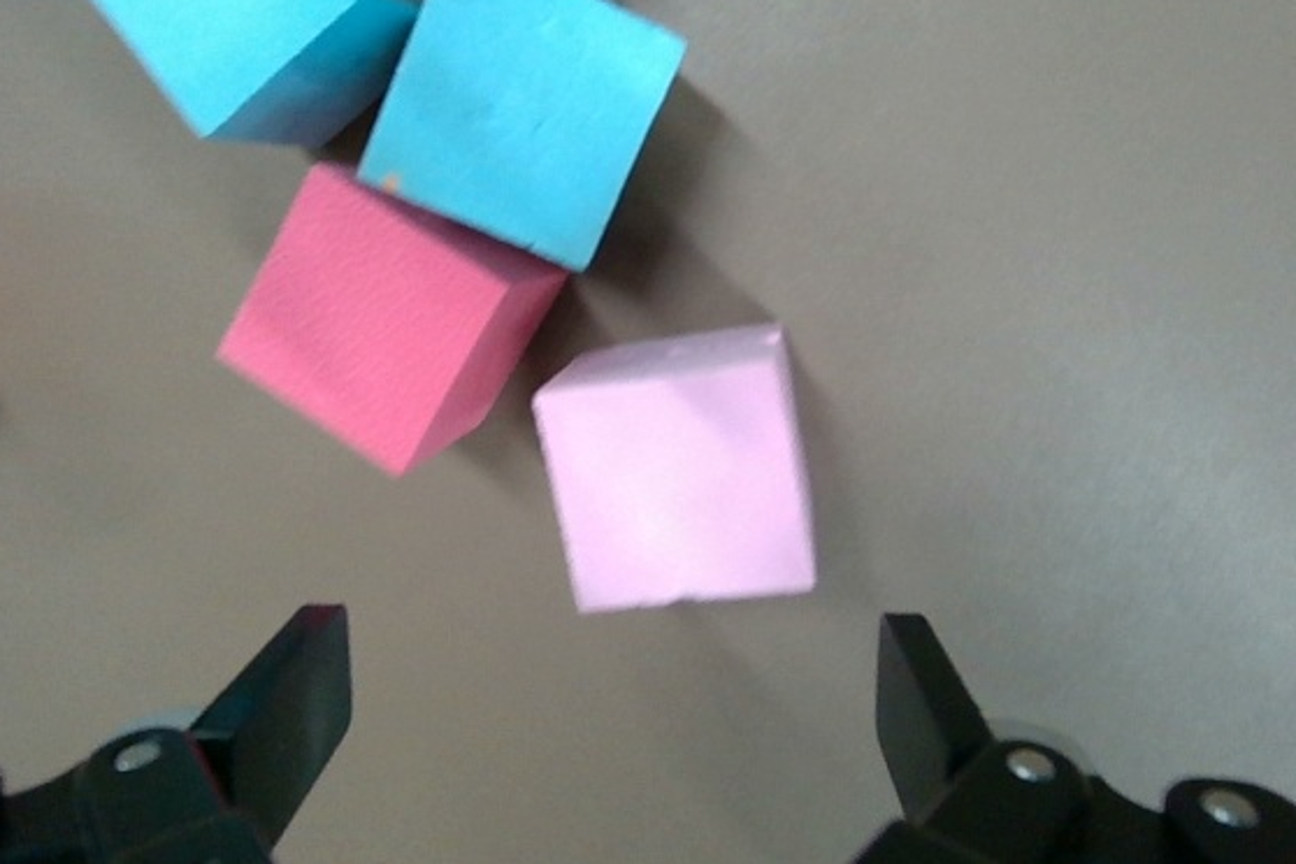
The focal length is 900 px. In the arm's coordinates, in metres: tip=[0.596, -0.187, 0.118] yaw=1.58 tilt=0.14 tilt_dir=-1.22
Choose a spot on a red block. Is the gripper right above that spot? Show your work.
Red block: at (386, 321)
Going straight down, the gripper lands at: (663, 531)
Gap right in the picture ≈ -0.072 m
Gap up in the picture ≈ 0.053 m
Picture right, in the arm's axes = (cos(yaw), sin(yaw)) = (cos(1.58), sin(1.58)) = (-0.009, 1.000)
Picture up, in the arm's axes = (-sin(yaw), cos(yaw)) = (-1.000, -0.009)
Move = gap right × picture right + gap up × picture up = -0.072 × (-0.009, 1.000) + 0.053 × (-1.000, -0.009) = (-0.052, -0.072) m
Target = tip + move = (0.596, -0.187) + (-0.052, -0.072) = (0.544, -0.259) m
Length of the move = √((-0.052)² + (-0.072)²) = 0.089 m
Lined up (within 0.02 m)? 0.089 ≥ 0.02, so no
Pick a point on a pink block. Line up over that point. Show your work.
Pink block: at (681, 468)
Going straight down, the gripper lands at: (663, 531)
Gap right in the picture ≈ 0.004 m
Gap up in the picture ≈ 0.017 m
Picture right, in the arm's axes = (cos(yaw), sin(yaw)) = (cos(1.58), sin(1.58)) = (-0.009, 1.000)
Picture up, in the arm's axes = (-sin(yaw), cos(yaw)) = (-1.000, -0.009)
Move = gap right × picture right + gap up × picture up = 0.004 × (-0.009, 1.000) + 0.017 × (-1.000, -0.009) = (-0.017, 0.004) m
Target = tip + move = (0.596, -0.187) + (-0.017, 0.004) = (0.579, -0.183) m
Length of the move = √((-0.017)² + 0.004²) = 0.017 m
Lined up before the move (within 0.02 m)? 0.017 < 0.02, so yes
